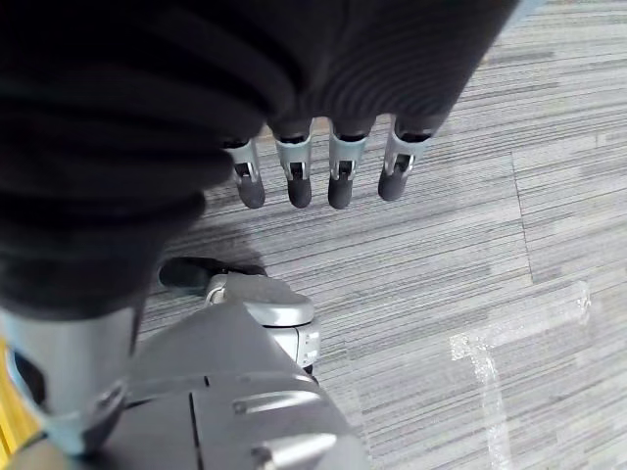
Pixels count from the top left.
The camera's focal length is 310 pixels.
Which of the point at x=516, y=38 and the point at x=328, y=93 is at the greater distance from the camera?
Answer:
The point at x=516, y=38.
Which of the point at x=442, y=262 and the point at x=95, y=364 is at the greater distance from the camera?
Answer:
The point at x=442, y=262.
Which of the point at x=212, y=185 and the point at x=621, y=135 is at the greater distance from the camera?
Answer:
The point at x=621, y=135.
What is the depth value of the point at x=537, y=170?
Answer:
0.646 m.
Checking: how far is the point at x=442, y=262 from the point at x=328, y=93?
Answer:
0.603 m.
